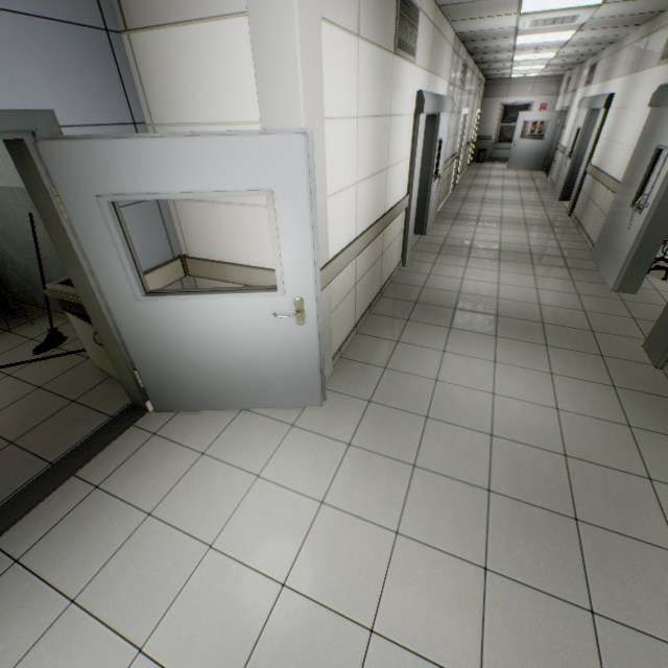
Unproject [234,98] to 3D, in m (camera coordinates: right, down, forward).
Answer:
(-0.62, -1.46, 2.07)

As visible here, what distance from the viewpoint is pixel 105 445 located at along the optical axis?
260cm

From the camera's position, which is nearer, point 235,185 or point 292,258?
point 235,185

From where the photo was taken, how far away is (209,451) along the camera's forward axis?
2.56 metres

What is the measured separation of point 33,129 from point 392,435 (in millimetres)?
2952

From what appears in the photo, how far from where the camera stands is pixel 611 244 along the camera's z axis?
4.93m

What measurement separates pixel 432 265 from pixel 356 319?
2.40 meters

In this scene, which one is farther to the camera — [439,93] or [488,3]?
[439,93]

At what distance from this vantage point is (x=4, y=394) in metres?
3.16

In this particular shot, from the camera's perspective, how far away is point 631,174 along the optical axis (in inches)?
186

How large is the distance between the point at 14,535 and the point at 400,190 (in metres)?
4.98

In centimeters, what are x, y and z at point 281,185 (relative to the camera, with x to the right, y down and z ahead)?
(-30, -85, 192)

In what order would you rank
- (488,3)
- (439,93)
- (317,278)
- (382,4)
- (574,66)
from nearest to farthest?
(317,278) → (382,4) → (488,3) → (439,93) → (574,66)

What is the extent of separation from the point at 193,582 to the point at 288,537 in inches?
21.6

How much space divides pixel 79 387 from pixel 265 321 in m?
2.19

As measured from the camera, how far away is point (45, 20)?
1.79 m

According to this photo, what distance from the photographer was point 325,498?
2.22 metres

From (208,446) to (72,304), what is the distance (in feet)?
5.61

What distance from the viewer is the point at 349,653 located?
158 centimetres

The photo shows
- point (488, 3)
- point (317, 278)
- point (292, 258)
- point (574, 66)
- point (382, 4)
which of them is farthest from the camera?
point (574, 66)

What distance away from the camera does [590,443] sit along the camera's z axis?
2.54 m

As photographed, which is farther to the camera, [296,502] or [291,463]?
[291,463]

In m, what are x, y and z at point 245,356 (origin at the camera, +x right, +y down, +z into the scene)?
(-0.68, 0.17, 2.57)
